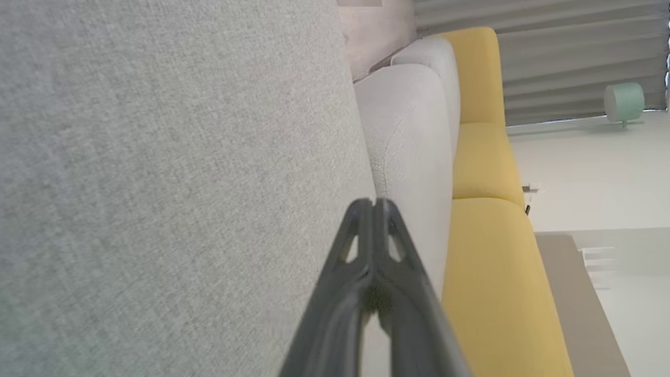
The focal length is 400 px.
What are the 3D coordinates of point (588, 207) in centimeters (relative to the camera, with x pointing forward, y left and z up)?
(199.9, -135.9, -10.5)

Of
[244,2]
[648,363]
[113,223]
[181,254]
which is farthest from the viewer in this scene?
[648,363]

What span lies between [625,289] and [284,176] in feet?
7.075

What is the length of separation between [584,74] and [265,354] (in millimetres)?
3860

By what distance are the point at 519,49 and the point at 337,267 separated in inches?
148.23

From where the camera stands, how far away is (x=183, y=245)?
0.152 meters

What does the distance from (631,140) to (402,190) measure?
9.508ft

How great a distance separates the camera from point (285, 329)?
0.210 metres

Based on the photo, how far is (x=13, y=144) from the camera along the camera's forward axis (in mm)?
104

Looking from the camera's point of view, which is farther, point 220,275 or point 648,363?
point 648,363

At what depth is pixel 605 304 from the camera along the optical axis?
1711 millimetres

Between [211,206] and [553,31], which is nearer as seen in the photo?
[211,206]

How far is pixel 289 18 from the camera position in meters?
0.252

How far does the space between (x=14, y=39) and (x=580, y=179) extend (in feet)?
8.957

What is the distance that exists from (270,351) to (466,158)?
2057 mm

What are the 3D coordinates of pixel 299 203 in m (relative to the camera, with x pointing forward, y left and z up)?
(0.236, 0.021, -0.009)

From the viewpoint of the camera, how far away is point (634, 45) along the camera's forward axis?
2.985m

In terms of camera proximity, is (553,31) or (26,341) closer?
(26,341)

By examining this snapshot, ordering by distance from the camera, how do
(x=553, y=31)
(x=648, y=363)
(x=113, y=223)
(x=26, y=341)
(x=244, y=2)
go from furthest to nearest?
(x=553, y=31), (x=648, y=363), (x=244, y=2), (x=113, y=223), (x=26, y=341)

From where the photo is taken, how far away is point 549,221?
195.1 cm

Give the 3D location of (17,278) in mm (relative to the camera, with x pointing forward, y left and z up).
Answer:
(104, 80, -23)

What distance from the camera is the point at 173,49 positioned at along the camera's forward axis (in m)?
0.156

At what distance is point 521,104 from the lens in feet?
11.309
